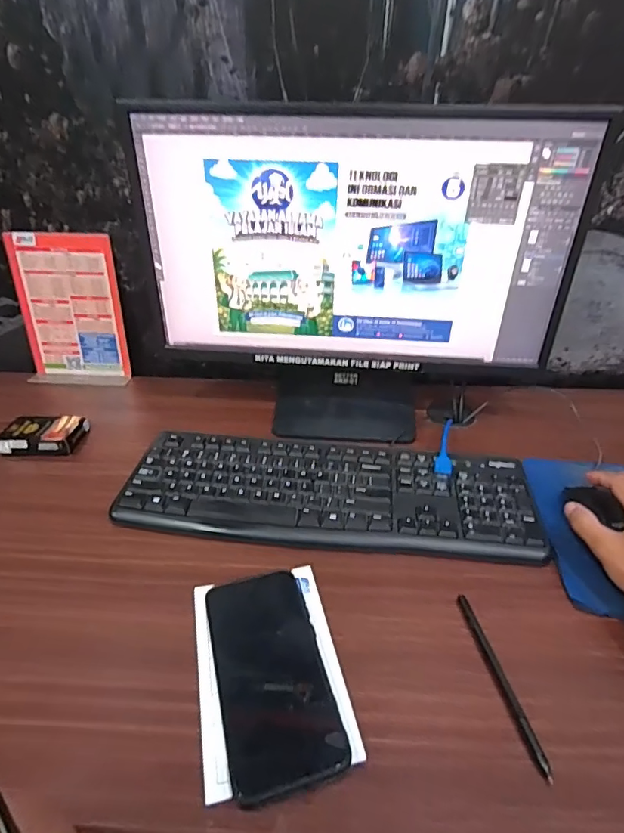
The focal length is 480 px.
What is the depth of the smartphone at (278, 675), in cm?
36.8
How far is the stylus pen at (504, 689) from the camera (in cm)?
36.8
